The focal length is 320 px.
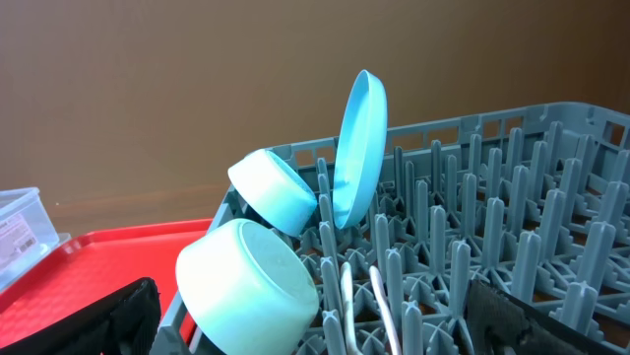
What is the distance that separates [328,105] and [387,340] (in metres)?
0.419

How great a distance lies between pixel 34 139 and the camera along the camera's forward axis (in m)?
0.636

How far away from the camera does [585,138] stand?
42.8cm

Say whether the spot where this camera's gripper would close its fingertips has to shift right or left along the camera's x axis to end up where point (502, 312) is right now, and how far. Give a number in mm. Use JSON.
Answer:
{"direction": "right", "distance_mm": 46}

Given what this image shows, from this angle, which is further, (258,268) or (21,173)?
(21,173)

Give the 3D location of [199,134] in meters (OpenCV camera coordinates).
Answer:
(-0.218, -0.082, 0.619)

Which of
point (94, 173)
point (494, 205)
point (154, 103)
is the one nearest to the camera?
point (494, 205)

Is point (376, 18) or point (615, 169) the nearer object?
point (615, 169)

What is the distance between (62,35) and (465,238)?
28.03 inches

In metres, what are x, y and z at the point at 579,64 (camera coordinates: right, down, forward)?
(0.458, -0.192, 0.541)

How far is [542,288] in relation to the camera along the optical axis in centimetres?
29.1

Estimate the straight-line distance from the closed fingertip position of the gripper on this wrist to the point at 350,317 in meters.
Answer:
0.202

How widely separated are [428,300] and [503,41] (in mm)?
466

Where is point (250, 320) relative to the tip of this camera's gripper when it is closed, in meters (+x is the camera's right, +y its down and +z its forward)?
(-0.039, 0.056, 0.106)

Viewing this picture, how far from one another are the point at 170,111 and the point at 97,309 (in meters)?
0.594

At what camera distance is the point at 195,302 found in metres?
0.202

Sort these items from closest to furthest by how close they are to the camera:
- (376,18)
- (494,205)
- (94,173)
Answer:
(494,205), (376,18), (94,173)

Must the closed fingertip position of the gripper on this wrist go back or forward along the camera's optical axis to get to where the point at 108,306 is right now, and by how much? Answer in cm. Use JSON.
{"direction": "back", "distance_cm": 2.2}

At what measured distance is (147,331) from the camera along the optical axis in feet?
0.288

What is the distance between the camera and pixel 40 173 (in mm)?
668

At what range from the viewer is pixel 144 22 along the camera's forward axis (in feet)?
1.761

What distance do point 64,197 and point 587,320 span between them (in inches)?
34.60

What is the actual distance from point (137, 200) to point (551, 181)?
0.710 metres

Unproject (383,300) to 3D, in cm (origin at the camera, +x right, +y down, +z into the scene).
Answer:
(6.4, 11.0, 28.3)

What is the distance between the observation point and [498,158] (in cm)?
41.8

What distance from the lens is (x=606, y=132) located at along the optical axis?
1.347 ft

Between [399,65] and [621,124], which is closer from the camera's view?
[621,124]
